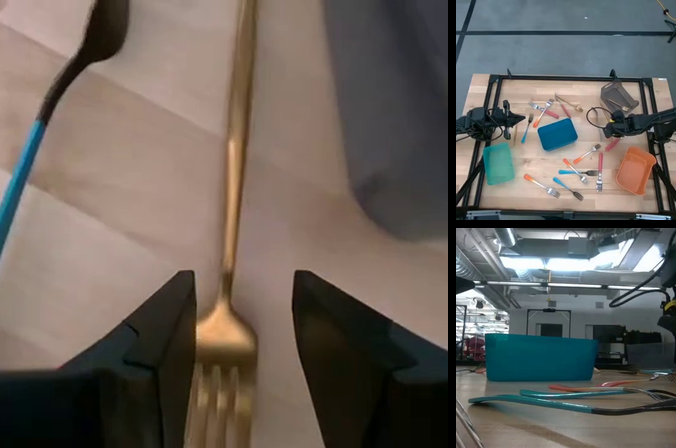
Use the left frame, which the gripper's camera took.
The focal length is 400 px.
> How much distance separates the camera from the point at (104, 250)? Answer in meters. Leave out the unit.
0.138
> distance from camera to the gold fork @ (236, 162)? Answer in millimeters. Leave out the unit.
146
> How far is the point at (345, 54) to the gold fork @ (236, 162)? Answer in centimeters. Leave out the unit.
6.2
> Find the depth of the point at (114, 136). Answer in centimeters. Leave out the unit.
14.5
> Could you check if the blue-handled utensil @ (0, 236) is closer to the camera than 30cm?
yep
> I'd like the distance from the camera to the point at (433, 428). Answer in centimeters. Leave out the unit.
5.4
